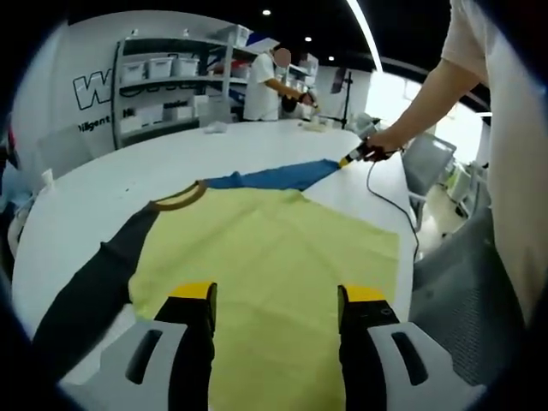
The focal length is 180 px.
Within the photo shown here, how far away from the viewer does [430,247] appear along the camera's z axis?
1.450 meters

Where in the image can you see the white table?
(86,188)

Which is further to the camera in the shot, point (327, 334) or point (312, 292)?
point (312, 292)

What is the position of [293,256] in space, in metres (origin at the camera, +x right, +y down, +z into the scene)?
(0.021, 0.070, 0.243)

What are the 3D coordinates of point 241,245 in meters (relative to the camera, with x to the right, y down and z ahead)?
(-0.051, 0.057, 0.250)

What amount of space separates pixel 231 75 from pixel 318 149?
2.644 metres

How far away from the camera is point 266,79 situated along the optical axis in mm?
1186

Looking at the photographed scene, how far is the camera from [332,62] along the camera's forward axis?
416.0 cm

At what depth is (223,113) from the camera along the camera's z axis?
2.029 m

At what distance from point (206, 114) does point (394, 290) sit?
236.7cm

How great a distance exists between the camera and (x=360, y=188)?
18.15 inches

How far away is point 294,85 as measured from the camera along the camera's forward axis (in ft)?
11.953

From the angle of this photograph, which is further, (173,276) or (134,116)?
(134,116)

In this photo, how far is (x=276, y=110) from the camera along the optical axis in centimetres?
151.7

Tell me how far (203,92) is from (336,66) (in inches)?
167.16

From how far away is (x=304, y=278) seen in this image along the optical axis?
0.699ft

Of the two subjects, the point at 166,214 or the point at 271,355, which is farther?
the point at 166,214

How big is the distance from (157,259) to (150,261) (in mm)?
11
